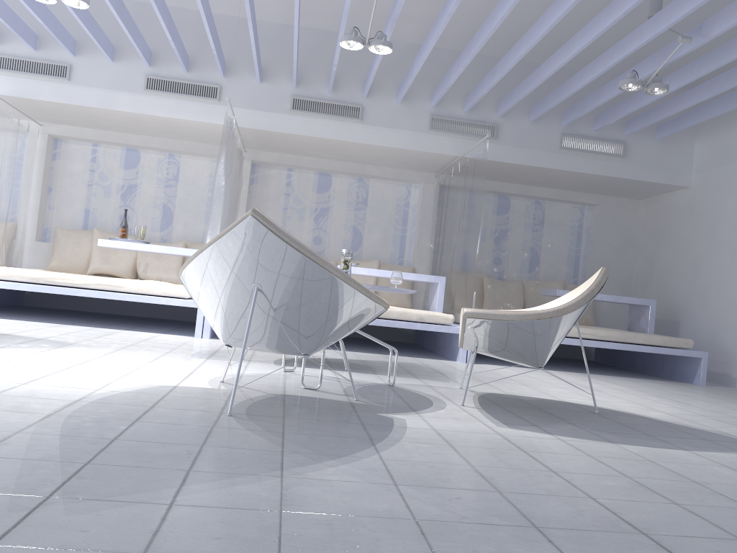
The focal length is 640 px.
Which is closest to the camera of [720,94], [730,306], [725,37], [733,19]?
[733,19]

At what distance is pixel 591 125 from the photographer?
670 cm

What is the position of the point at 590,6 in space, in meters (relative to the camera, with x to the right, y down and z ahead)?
(1.85, -2.25, 5.32)

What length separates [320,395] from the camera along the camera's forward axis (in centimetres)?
294

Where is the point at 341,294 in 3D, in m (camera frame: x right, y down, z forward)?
(-0.10, 0.07, 2.47)

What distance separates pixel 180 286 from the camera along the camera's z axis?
538cm

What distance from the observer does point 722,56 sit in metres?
4.71

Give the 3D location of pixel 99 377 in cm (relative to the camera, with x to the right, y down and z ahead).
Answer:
(-118, 44, 280)

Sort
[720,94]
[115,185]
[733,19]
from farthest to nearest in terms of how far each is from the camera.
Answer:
[115,185] > [720,94] > [733,19]

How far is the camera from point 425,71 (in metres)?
6.49

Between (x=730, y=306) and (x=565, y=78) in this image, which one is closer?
(x=730, y=306)

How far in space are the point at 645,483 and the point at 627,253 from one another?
6364 mm

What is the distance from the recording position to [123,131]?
22.9 feet

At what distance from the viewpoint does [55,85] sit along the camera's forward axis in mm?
6037

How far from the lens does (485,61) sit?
6565mm

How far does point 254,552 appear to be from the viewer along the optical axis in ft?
3.73

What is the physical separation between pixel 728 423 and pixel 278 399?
7.95ft

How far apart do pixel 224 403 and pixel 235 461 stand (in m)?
0.82

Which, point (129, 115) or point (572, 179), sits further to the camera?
point (572, 179)

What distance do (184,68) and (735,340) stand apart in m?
5.75

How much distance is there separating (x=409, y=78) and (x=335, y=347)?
8.30 ft

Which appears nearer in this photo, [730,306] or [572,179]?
[730,306]

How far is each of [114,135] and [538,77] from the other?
179 inches
